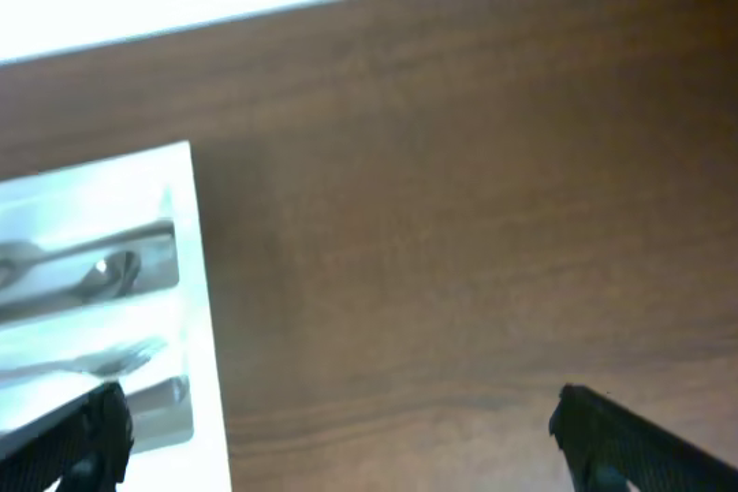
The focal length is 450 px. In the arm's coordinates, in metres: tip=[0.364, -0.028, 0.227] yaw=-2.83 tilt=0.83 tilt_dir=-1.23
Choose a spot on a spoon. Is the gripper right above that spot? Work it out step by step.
Spoon: at (3, 261)
Going straight down, the gripper lands at: (354, 424)
Gap right in the image ≈ -0.288 m
Gap up in the image ≈ 0.122 m
Image right, in the arm's axes = (cos(yaw), sin(yaw)) = (cos(-2.83), sin(-2.83)) = (-0.952, -0.307)
Image up, in the arm's axes = (-sin(yaw), cos(yaw)) = (0.307, -0.952)
Move = gap right × image right + gap up × image up = -0.288 × (-0.952, -0.307) + 0.122 × (0.307, -0.952) = (0.312, -0.028) m
Target = tip + move = (0.364, -0.028) + (0.312, -0.028) = (0.676, -0.056) m
Distance to move = √(0.312² + (-0.028)²) = 0.313 m
Lined up (within 0.02 m)? 0.313 ≥ 0.02, so no
